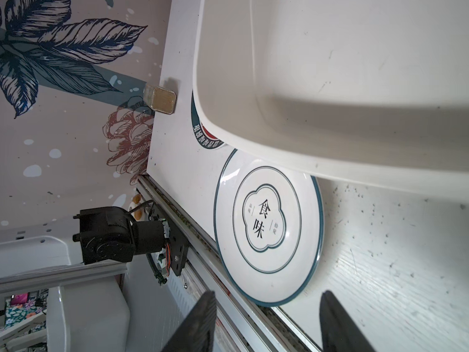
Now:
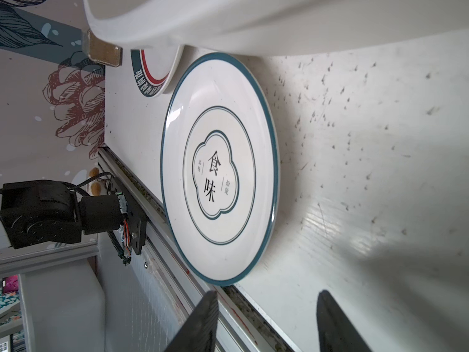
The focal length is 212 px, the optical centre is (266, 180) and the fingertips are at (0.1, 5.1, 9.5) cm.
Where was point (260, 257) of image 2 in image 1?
[305, 286]
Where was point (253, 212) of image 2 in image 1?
[298, 250]
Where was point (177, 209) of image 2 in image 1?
[226, 241]
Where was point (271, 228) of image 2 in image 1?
[316, 264]
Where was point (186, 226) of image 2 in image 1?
[234, 256]
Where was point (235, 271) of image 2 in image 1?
[281, 296]
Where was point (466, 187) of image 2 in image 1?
[450, 250]
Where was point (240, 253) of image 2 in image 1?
[285, 281]
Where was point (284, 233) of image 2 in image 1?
[322, 268]
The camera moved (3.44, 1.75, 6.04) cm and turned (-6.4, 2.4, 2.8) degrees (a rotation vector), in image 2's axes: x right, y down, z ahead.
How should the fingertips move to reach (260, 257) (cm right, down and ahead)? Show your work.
Match in image 1: (305, 286)
Lens distortion: small
With the camera's turn undone = (305, 286) rotated by (6.4, -2.4, -2.8) degrees = (299, 256)
Disparity in x = 299 − 260 = 39 px
Pixels from centre = 299 − 266 = 33 px
Depth = (focal length × move right − pixels from centre × move ahead) ÷ disparity = (212 × 3.44 − 33 × 6.04) ÷ 39 = (729.28 − 199.32) ÷ 39 = 529.96 ÷ 39 = 13.6 cm
Right of the camera ≈ -0.4 cm
Down from the camera ≈ 4.6 cm
From the fingertips = (right, down, depth) − fingertips = (-0.4, 4.6, 13.6) − (0.1, 5.1, 9.5) = (-0.5, -0.5, 4.1) cm
Between the fingers? no
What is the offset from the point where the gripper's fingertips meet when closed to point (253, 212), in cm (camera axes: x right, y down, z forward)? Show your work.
Match in image 1: (298, 250)
Lens distortion: small
With the camera's turn undone = (298, 250) rotated by (6.4, -2.4, -2.8) degrees = (291, 223)
Disparity in x = 291 − 253 = 38 px
Pixels from centre = 291 − 266 = 25 px
Depth = (focal length × move right − pixels from centre × move ahead) ÷ disparity = (212 × 3.44 − 25 × 6.04) ÷ 38 = (729.28 − 151) ÷ 38 = 578.28 ÷ 38 = 15.2 cm
Right of the camera ≈ -0.9 cm
Down from the camera ≈ 2.1 cm
From the fingertips = (right, down, depth) − fingertips = (-0.9, 2.1, 15.2) − (0.1, 5.1, 9.5) = (-1.0, -3.0, 5.7) cm
Between the fingers? no
